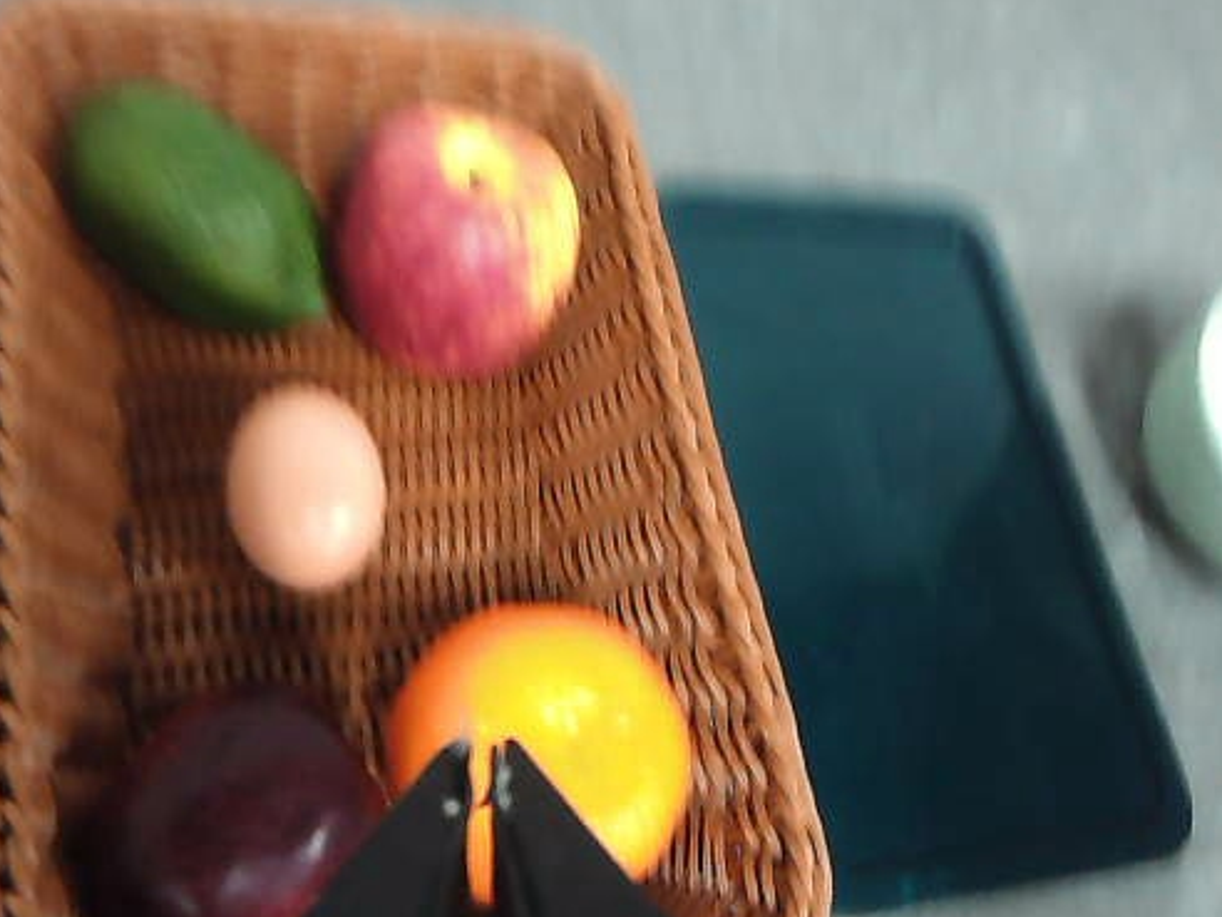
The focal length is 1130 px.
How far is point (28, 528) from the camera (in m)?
0.261
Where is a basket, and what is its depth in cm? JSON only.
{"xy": [13, 533], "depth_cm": 25.5}
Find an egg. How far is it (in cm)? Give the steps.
Location: (306, 485)
Edge pixels: (306, 386), (306, 592)
Apparent span = 592 − 386 = 206 px
Real span ≈ 5.8 cm
Depth = focal length × real span / apparent span = 1130 × 5.8 / 206 = 31.8 cm
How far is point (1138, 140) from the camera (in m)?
0.541
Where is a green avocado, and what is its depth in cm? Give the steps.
Location: (194, 207)
Edge pixels: (138, 287), (257, 141)
Apparent span = √((257 − 138)² + (287 − 141)²) = 188 px
Real span ≈ 5.4 cm
Depth = focal length × real span / apparent span = 1130 × 5.4 / 188 = 32.5 cm
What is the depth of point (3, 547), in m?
0.254
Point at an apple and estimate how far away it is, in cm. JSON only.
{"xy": [460, 237], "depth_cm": 30.6}
